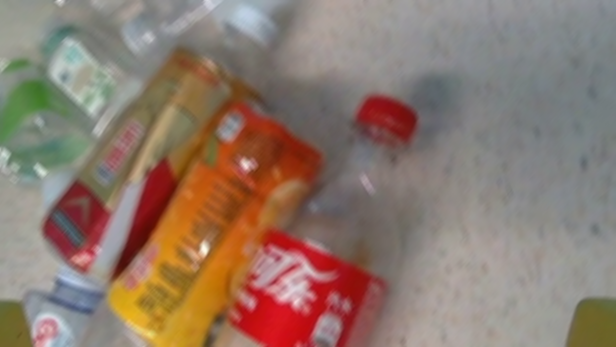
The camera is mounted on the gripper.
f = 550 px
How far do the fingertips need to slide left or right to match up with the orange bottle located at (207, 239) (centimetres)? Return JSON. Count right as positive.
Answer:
{"right_cm": -4.2}
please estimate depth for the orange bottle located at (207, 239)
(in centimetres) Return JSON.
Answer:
{"value_cm": 26.3}
